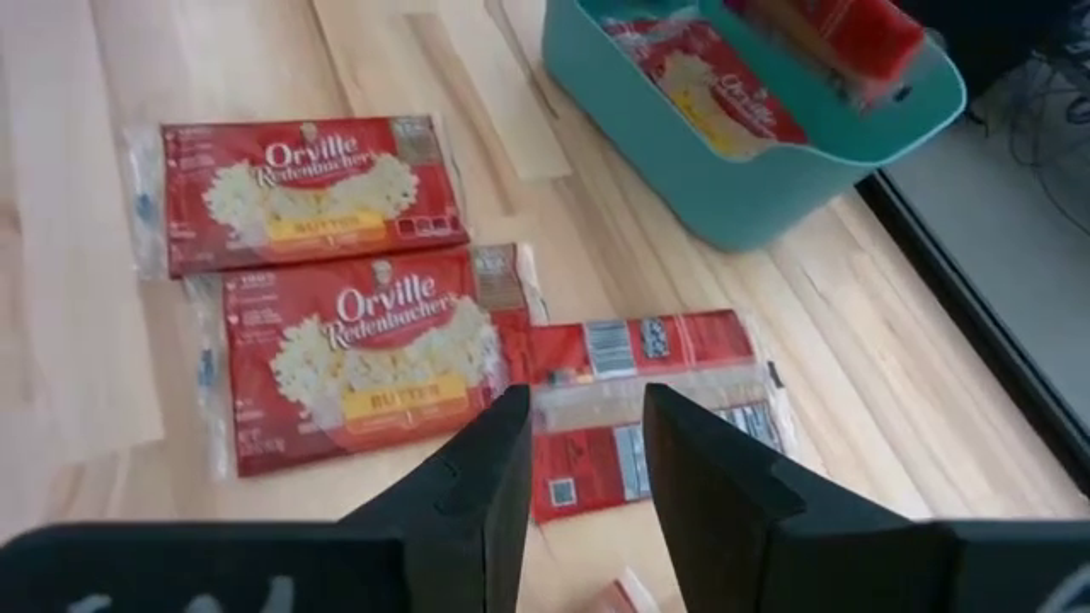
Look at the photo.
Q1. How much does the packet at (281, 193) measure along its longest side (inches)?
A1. 7.1 inches

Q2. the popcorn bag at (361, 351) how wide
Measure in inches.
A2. 4.0 inches

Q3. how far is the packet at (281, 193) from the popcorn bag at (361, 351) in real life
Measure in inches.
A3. 4.3 inches

